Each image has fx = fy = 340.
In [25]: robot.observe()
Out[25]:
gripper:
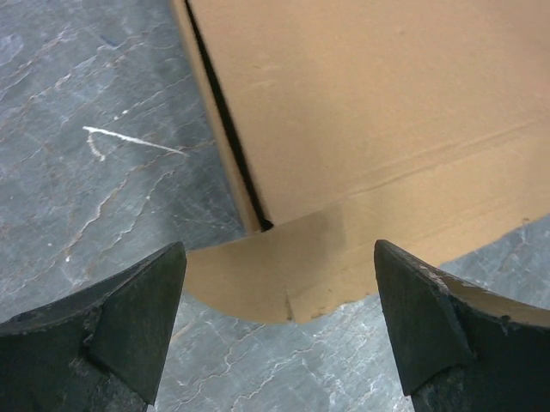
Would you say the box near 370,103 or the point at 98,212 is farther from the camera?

The point at 98,212 is more distant.

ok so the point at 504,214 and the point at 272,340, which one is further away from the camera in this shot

The point at 272,340, it's more distant.

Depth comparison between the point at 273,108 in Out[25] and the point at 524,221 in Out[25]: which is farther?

That's the point at 524,221 in Out[25].

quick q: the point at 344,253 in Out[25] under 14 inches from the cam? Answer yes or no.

yes

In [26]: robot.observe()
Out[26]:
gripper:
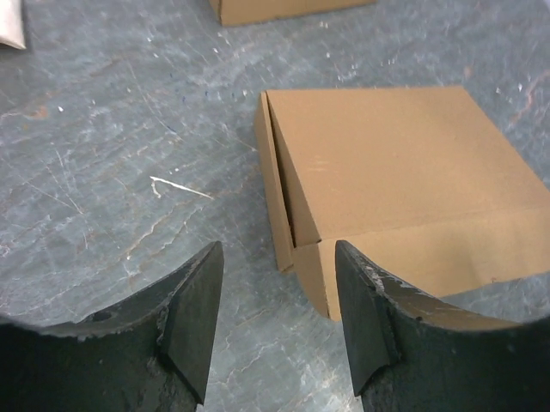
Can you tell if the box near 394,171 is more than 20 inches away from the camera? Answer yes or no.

no

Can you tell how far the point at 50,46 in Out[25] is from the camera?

9 inches from the camera.

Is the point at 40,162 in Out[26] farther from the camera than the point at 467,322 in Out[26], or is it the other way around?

The point at 40,162 in Out[26].

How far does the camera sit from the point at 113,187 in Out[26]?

The camera is 13 inches from the point at 113,187 in Out[26].

